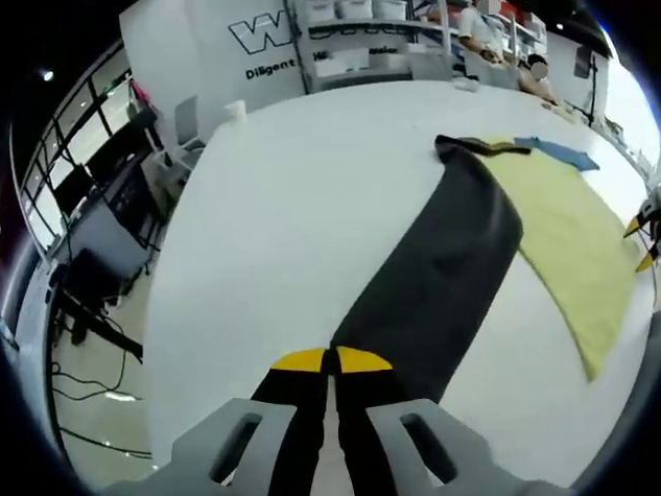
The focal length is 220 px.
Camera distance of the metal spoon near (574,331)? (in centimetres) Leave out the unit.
metal spoon not found
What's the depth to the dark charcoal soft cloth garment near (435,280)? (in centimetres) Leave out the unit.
14.4
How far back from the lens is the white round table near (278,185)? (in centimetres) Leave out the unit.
30.1
